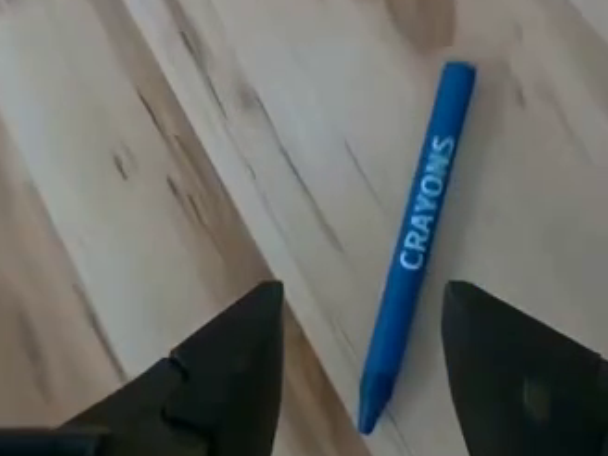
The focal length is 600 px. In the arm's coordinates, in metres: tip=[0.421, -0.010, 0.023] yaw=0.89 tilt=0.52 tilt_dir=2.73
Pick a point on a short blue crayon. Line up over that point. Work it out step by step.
Short blue crayon: pixel (419, 247)
Where the gripper would land: (383, 309)
Error right in the picture ≈ 0.009 m
Error up in the picture ≈ 0.015 m
Picture right, in the arm's axes = (cos(yaw), sin(yaw)) = (cos(0.89), sin(0.89)) = (0.629, 0.777)
Picture up, in the arm's axes = (-sin(yaw), cos(yaw)) = (-0.777, 0.629)
Move = error right * picture right + error up * picture up = 0.009 * (0.629, 0.777) + 0.015 * (-0.777, 0.629) = (-0.006, 0.016) m
New position = tip + move = (0.421, -0.010) + (-0.006, 0.016) = (0.415, 0.006) m
Distance to move = sqrt((-0.006)^2 + 0.016^2) = 0.017 m
Lined up before the move (within 0.02 m)? 0.017 < 0.02, so yes
